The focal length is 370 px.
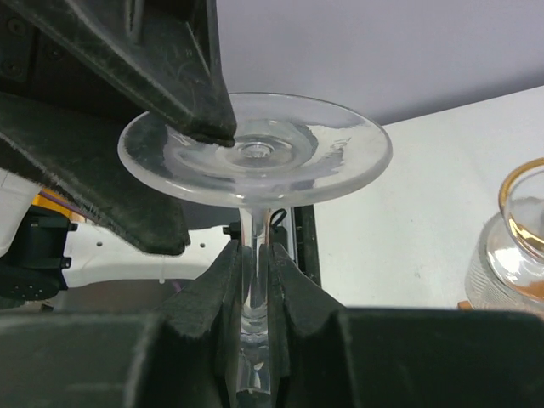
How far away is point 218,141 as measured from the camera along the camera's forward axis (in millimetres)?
89

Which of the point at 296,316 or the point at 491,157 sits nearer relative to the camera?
the point at 296,316

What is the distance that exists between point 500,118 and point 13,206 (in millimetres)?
677

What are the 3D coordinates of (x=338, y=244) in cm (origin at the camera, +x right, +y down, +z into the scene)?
(10.6, 6.4, 58.9)

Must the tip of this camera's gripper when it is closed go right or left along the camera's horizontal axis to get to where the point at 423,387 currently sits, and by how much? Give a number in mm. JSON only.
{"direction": "right", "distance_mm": 20}

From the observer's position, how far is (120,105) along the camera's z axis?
5.64 inches

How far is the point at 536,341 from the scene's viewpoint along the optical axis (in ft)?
0.108

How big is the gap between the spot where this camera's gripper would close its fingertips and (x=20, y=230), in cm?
34.1

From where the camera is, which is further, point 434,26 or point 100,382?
point 434,26

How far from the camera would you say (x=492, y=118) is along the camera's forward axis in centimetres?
60.7

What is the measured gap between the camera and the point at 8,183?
29.5 cm

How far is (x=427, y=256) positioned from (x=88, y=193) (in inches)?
20.26

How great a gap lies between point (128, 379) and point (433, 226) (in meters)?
0.580

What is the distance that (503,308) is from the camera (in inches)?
9.06

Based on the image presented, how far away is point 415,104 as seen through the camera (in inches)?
25.63

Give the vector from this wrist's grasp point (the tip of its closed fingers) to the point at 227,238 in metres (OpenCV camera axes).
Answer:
(-0.050, 0.026, 0.323)

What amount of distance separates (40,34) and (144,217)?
0.256ft

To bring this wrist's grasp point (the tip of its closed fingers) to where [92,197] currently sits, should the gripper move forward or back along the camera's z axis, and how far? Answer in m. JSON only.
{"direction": "back", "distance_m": 0.044}

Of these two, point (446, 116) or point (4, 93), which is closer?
point (4, 93)

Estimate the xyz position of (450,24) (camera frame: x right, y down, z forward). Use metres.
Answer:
(0.255, -0.256, 0.527)

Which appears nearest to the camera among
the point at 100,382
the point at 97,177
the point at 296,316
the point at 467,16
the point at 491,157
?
the point at 100,382

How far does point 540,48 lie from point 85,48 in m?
0.686

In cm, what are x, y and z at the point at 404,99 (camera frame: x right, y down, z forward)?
(22.9, -18.0, 64.3)

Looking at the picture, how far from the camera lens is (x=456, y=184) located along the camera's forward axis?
0.572 meters

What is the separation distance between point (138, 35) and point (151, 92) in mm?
24

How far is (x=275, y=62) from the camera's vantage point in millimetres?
573

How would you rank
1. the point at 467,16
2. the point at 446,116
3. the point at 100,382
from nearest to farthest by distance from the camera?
the point at 100,382 < the point at 467,16 < the point at 446,116
